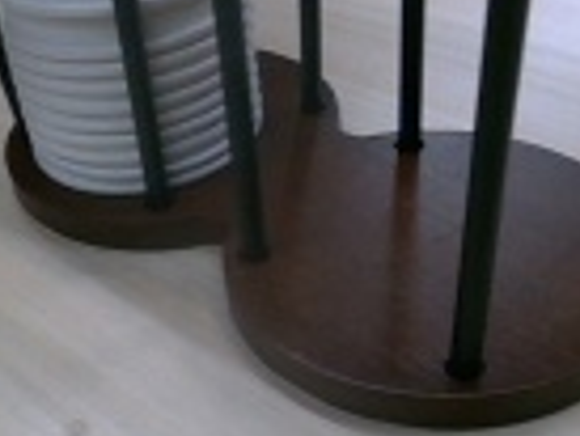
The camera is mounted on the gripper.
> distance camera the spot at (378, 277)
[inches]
Close to 9.0 in.
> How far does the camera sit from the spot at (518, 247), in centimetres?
Around 23.6 cm.
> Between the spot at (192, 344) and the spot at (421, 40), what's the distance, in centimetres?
Somewhere around 10.3 cm.
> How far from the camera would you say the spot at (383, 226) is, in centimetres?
Looks like 24.6 cm.
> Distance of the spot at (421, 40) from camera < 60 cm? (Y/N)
Y
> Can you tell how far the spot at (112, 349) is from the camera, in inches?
The spot at (112, 349) sits about 9.1 in away.
